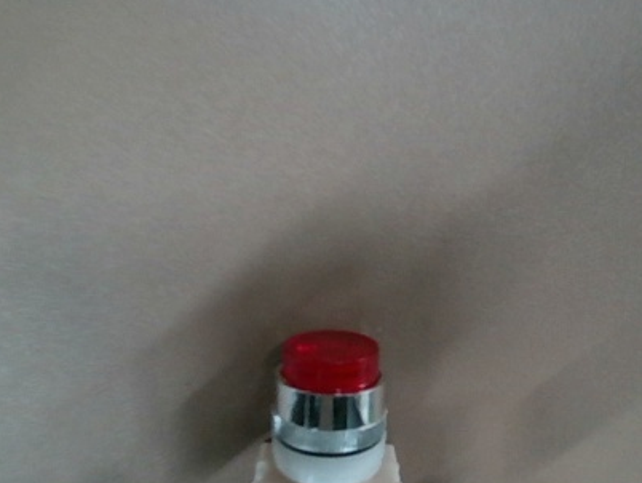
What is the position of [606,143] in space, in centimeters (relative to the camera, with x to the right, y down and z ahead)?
(7.0, -2.4, 15.2)

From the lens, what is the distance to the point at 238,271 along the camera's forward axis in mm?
158

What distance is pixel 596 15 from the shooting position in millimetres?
147

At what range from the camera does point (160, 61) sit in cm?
14.9

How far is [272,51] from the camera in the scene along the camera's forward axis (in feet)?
0.487

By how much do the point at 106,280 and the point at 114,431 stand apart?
0.042 m

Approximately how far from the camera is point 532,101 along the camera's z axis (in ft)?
0.494

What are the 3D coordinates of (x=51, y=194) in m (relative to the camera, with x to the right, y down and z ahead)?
(-0.066, -0.012, 0.154)

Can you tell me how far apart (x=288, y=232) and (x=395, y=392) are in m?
0.052

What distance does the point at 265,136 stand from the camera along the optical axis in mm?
152

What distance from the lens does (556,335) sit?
6.37 inches

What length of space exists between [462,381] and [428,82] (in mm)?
78

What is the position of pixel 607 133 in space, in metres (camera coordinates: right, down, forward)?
(0.071, -0.026, 0.152)

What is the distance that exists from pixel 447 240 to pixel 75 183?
0.307 ft

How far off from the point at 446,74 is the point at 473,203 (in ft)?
0.105

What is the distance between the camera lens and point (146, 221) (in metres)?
0.156

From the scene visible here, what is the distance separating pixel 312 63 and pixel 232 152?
0.094ft

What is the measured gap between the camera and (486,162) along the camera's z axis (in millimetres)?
153
